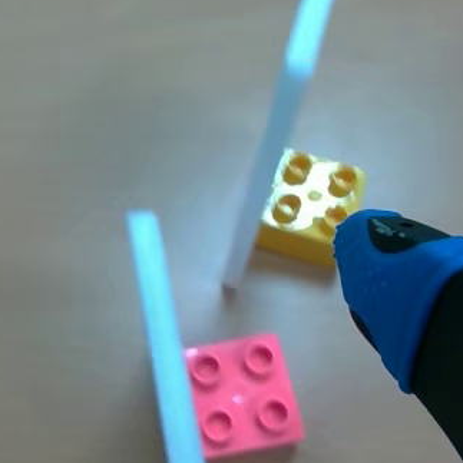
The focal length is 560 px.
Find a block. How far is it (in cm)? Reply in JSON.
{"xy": [245, 406], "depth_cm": 17.8}
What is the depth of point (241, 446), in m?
0.173
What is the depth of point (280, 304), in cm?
20.5
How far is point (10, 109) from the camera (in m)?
0.251
